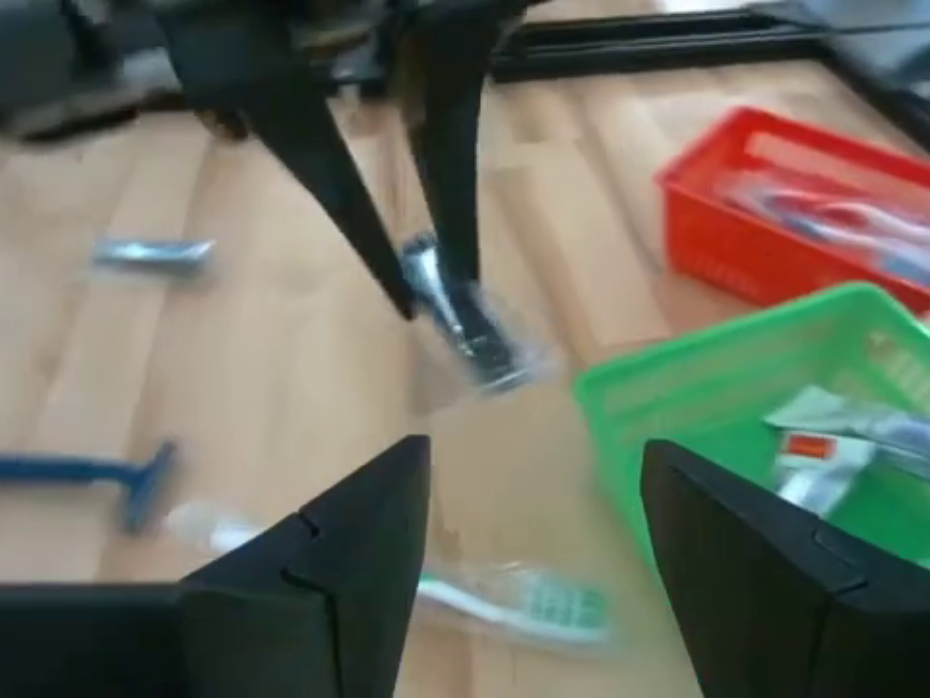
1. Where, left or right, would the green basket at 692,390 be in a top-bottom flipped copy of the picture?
right
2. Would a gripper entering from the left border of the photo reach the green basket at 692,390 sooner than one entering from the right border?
no
